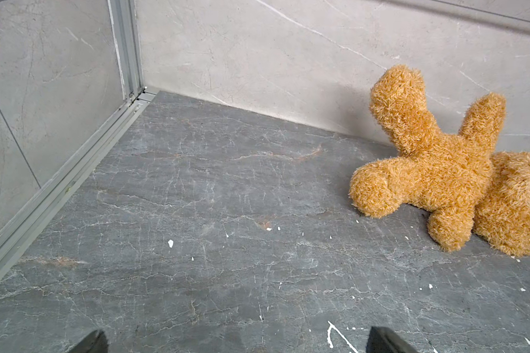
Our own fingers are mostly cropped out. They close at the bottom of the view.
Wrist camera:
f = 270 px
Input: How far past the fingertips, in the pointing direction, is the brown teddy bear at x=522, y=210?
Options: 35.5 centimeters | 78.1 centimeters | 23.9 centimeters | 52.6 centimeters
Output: 23.9 centimeters
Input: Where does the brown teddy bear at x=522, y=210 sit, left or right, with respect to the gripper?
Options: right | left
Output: right
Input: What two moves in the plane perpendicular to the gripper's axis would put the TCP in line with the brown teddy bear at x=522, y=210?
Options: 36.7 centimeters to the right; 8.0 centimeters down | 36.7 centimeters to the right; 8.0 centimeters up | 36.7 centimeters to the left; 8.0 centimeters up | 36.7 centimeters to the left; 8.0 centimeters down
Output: 36.7 centimeters to the right; 8.0 centimeters down
